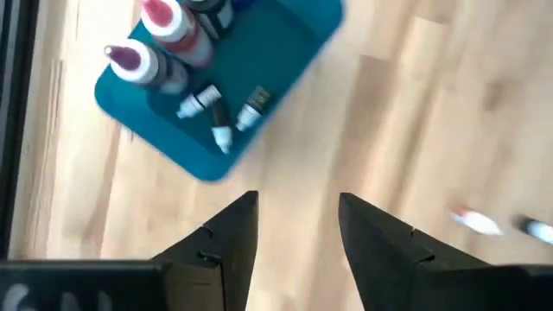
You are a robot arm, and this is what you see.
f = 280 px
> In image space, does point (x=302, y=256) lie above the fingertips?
No.
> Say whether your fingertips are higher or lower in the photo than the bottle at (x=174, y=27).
The fingertips are lower in the photo.
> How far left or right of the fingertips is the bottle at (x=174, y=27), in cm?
8.4 cm to the left, approximately.
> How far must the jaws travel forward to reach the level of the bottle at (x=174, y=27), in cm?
Roughly 11.7 cm ahead of the tips.
